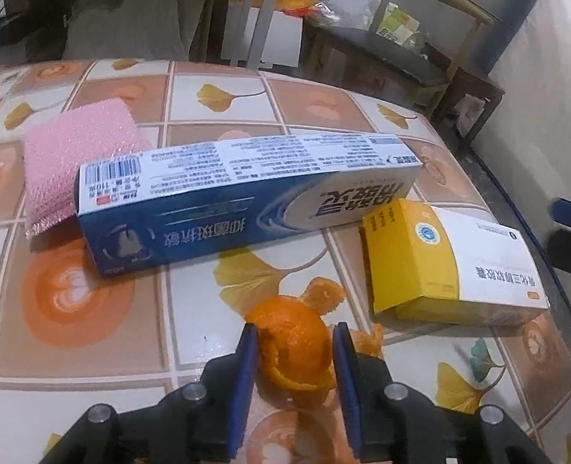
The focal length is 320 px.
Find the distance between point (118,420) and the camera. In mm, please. Roughly 64 mm from the viewpoint.
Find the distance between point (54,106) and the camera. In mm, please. Roughly 226 mm from the viewpoint.
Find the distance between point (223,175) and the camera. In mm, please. Roughly 141 mm from the viewpoint.
